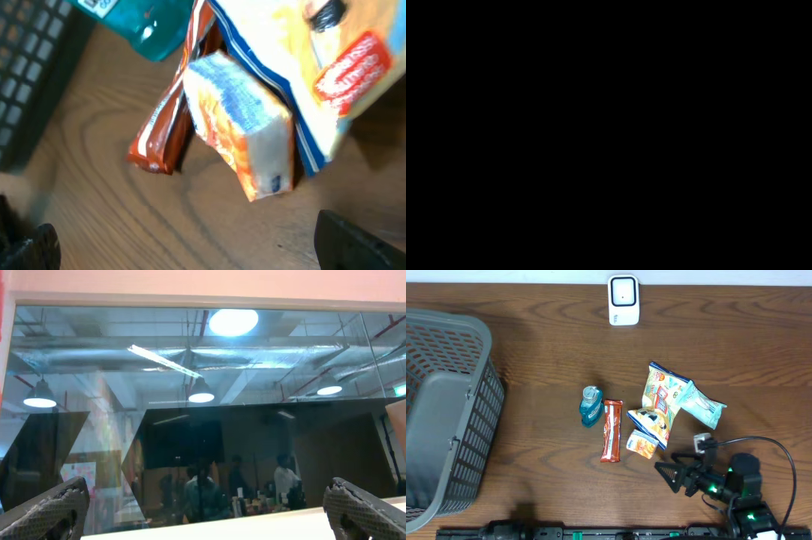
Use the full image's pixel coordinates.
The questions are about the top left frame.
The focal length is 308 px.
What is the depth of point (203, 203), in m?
0.197
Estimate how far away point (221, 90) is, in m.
0.145
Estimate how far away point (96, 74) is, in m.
0.408
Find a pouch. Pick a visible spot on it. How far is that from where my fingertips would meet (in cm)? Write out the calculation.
Where the fingertips would meet: pixel (177, 245), depth: about 9.5 cm
Pouch: pixel (242, 135), depth: about 12.5 cm
Ahead = object depth - fingertip depth = 12.5 - 9.5 = 3.0 cm
Right of the fingertips: about 2.7 cm
Down from the fingertips: about -3.4 cm
Straight-line distance = sqrt(ahead^2 + right^2 + down^2) = sqrt(3.0^2 + 2.7^2 + (-3.4)^2) = 5.3 cm
